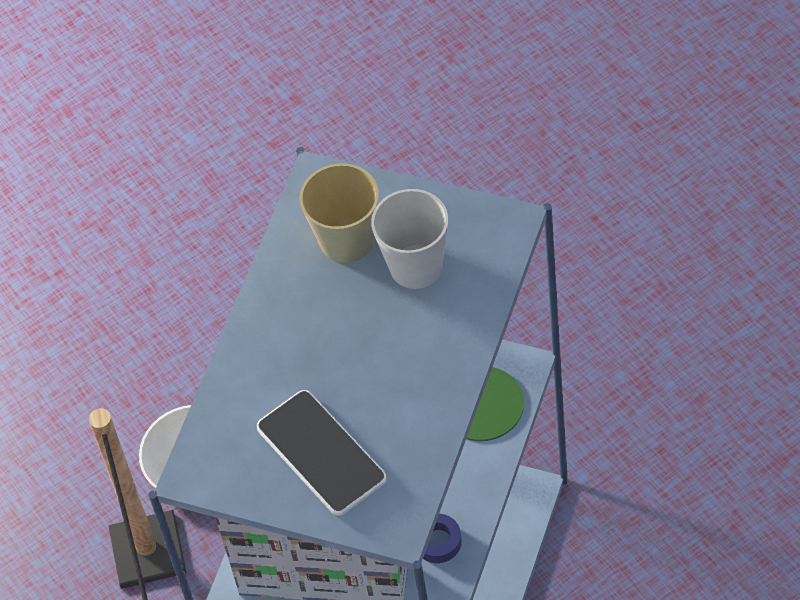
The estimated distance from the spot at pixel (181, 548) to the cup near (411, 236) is 2.5 ft.
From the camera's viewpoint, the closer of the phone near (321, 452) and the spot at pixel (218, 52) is the phone near (321, 452).
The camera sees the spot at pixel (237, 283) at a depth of 12.0 ft.
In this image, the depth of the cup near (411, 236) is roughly 9.4 ft.
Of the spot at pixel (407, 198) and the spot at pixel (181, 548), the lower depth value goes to the spot at pixel (407, 198).
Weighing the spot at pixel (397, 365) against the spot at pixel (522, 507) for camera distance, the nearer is the spot at pixel (397, 365).
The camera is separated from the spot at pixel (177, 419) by 11.5 ft.
